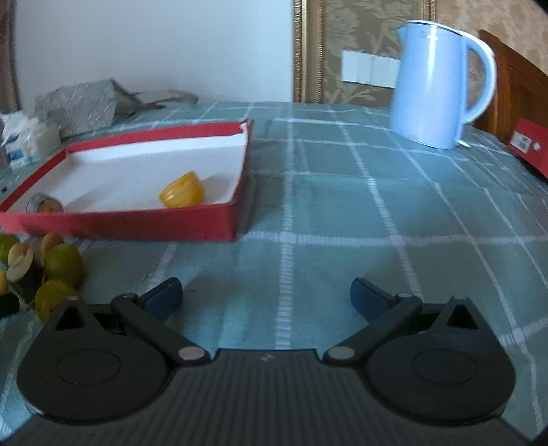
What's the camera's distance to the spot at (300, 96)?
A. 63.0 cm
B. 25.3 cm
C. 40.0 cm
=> A.
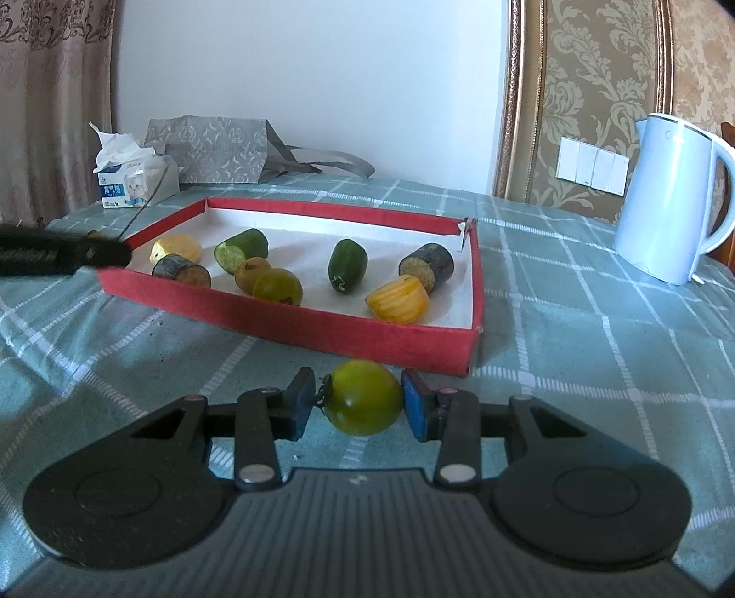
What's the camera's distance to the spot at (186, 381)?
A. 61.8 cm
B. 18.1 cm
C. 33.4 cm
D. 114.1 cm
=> B.
